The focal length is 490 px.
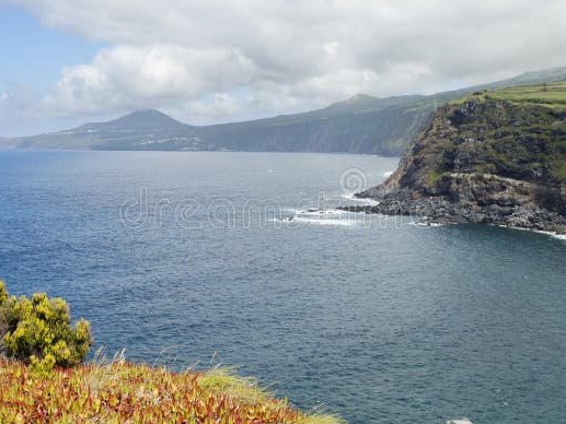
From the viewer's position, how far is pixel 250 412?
13.5m

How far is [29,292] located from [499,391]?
59462mm

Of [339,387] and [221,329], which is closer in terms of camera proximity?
[339,387]

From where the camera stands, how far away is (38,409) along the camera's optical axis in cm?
1284

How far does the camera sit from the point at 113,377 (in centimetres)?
1616

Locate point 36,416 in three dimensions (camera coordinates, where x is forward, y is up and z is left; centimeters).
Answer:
(1245, -517, 619)

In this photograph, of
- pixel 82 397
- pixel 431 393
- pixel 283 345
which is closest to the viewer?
pixel 82 397

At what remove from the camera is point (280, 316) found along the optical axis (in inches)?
2431

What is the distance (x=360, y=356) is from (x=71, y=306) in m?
37.2

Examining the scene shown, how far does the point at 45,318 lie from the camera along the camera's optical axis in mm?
25287

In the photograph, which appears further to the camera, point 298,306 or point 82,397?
point 298,306

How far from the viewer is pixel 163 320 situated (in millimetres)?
59638

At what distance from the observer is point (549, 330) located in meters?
56.4

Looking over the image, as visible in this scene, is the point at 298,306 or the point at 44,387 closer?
the point at 44,387

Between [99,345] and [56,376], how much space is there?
122ft

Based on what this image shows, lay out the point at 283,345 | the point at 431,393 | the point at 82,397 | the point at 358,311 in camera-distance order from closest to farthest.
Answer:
the point at 82,397 < the point at 431,393 < the point at 283,345 < the point at 358,311

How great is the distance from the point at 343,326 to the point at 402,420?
64.9 feet

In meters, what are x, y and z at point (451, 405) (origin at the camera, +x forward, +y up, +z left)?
(40.99, -16.17, -14.01)

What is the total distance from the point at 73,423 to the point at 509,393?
41.2m

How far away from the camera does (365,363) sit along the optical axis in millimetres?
48920

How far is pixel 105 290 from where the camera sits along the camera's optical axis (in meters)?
70.8

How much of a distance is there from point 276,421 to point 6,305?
20.2 metres

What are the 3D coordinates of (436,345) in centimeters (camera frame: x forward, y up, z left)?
(5300, -1449, -1652)
